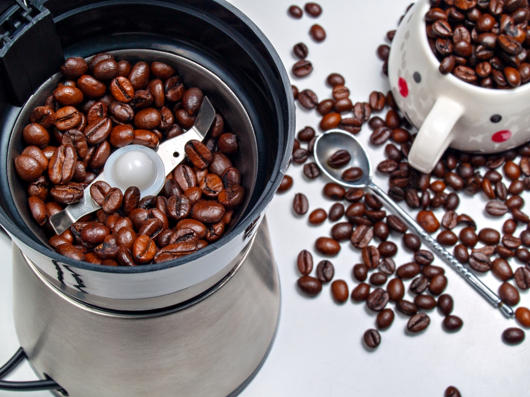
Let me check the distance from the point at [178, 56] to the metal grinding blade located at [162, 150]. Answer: 3.4 centimeters.
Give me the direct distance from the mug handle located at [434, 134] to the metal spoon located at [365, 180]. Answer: 4.6 centimeters.
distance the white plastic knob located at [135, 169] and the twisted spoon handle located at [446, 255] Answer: 16.2 centimeters.
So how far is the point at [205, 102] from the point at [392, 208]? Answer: 12.9 centimeters.
